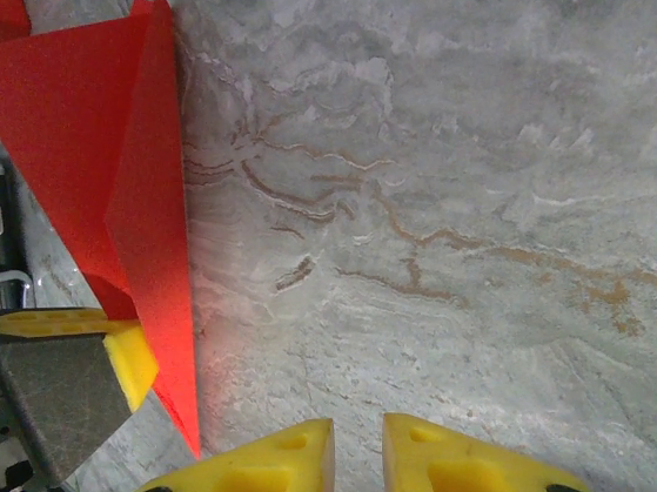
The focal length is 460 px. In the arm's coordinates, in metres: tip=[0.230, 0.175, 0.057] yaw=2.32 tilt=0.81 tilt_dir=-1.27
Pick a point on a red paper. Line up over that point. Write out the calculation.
Red paper: pixel (79, 100)
Where the gripper would land: (467, 379)
Gap right in the picture ~ -0.153 m
Gap up in the picture ~ 0.093 m
Picture right, in the arm's axes = (cos(yaw), sin(yaw)) = (cos(2.32), sin(2.32)) = (-0.681, 0.732)
Picture up, in the arm's axes = (-sin(yaw), cos(yaw)) = (-0.732, -0.681)
Move = gap right * picture right + gap up * picture up = -0.153 * (-0.681, 0.732) + 0.093 * (-0.732, -0.681) = (0.036, -0.175) m
Goal = tip + move = (0.230, 0.175) + (0.036, -0.175) = (0.266, 0.000) m
Length of the move = sqrt(0.036**2 + (-0.175)**2) = 0.179 m
Already lined up (within 0.02 m)? 0.179 >= 0.02, so no
